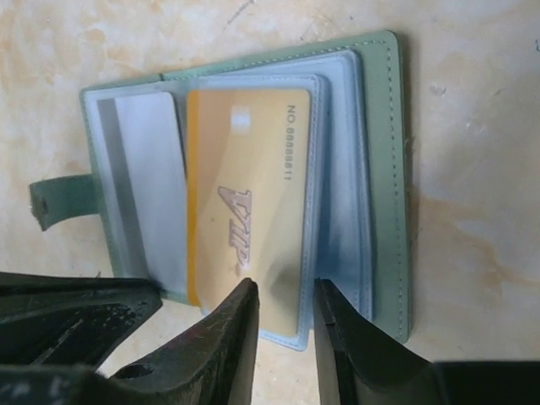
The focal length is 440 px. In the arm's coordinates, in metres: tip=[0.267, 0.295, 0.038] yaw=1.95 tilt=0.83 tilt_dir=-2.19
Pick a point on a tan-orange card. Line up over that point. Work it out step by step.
Tan-orange card: pixel (246, 123)
Going straight down, the gripper lands at: (293, 282)
Gap right in the image ≈ -0.019 m
Gap up in the image ≈ 0.054 m
Image right, in the arm's axes = (cos(yaw), sin(yaw)) = (cos(1.95), sin(1.95)) = (-0.370, 0.929)
Image up, in the arm's axes = (-sin(yaw), cos(yaw)) = (-0.929, -0.370)
Move = gap right × image right + gap up × image up = -0.019 × (-0.370, 0.929) + 0.054 × (-0.929, -0.370) = (-0.043, -0.038) m
Target = tip + move = (0.267, 0.295) + (-0.043, -0.038) = (0.224, 0.257) m
Distance to move = √((-0.043)² + (-0.038)²) = 0.057 m
Lined up already (within 0.02 m)? 0.057 ≥ 0.02, so no
